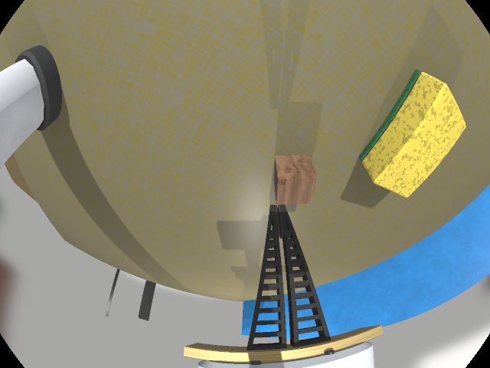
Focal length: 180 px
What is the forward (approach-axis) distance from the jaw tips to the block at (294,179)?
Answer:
approximately 1.0 centimetres
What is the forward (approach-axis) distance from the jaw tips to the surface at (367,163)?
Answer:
approximately 1.9 centimetres
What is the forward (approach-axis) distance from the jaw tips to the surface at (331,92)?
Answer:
approximately 3.5 centimetres
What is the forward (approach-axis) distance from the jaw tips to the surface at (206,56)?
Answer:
approximately 3.7 centimetres
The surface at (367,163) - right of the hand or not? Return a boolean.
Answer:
true
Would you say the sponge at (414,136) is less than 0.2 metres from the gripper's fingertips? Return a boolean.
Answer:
true
